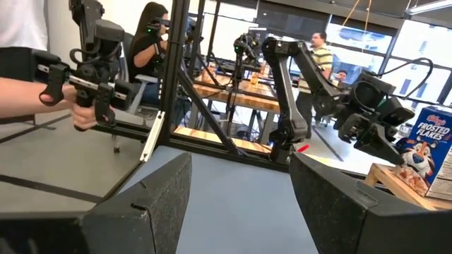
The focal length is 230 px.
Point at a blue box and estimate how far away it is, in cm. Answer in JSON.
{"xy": [426, 173], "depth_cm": 32.5}
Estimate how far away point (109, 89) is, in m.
0.410
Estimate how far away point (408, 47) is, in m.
3.416
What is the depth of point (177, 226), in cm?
8.4
